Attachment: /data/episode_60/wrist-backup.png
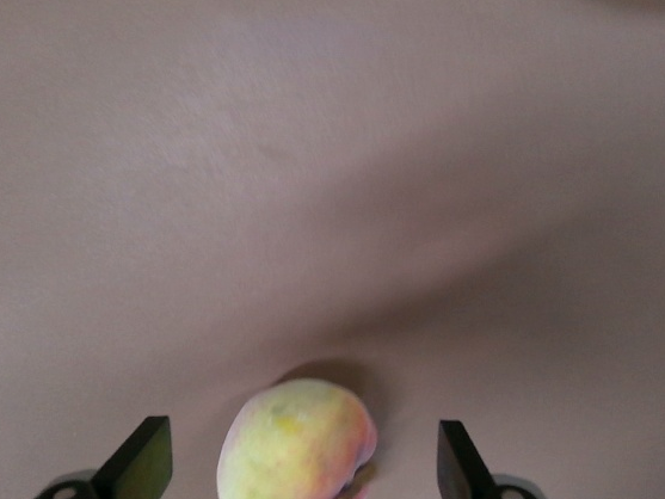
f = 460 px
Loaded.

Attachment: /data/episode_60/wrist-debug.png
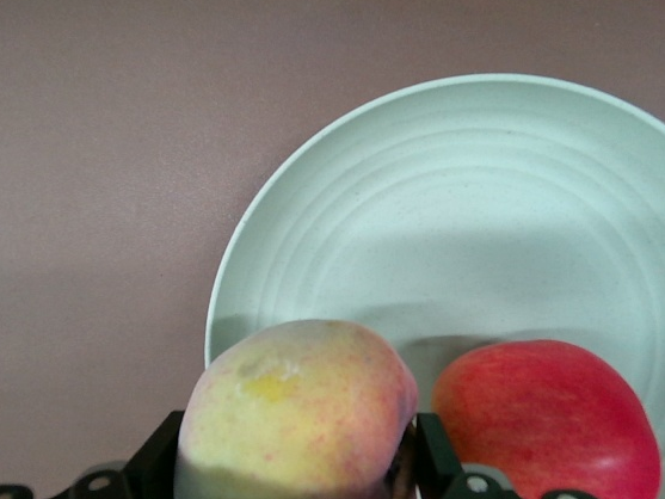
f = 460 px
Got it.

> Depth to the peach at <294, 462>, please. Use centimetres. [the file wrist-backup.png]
20.2 cm from the camera.
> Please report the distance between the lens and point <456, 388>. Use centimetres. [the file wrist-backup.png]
It's roughly 25.0 cm from the lens.
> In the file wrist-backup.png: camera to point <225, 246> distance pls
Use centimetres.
24.3 cm from the camera.
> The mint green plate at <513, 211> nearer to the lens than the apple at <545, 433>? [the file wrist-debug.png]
no
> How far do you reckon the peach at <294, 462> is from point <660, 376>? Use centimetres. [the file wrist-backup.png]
My estimate is 19.7 cm.
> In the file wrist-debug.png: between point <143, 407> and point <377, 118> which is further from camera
That would be point <143, 407>.
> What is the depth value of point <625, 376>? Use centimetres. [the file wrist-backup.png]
Maybe 24.1 cm.
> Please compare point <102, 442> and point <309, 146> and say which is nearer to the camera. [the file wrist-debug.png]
Point <309, 146> is closest.
